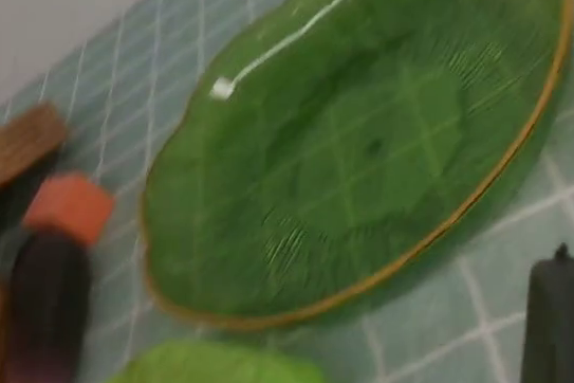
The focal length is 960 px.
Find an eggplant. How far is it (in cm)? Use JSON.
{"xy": [52, 268], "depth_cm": 54.5}
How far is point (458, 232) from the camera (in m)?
0.373
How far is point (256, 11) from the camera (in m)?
0.667
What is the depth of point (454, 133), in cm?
43.7
